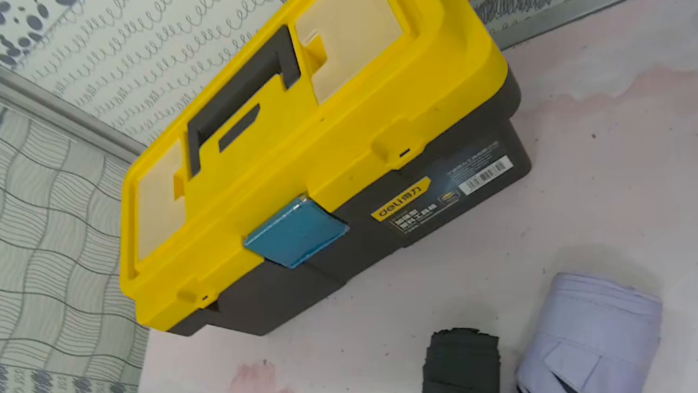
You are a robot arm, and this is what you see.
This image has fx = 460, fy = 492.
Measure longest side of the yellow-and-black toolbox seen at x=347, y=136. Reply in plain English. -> That's around 33.9 centimetres.
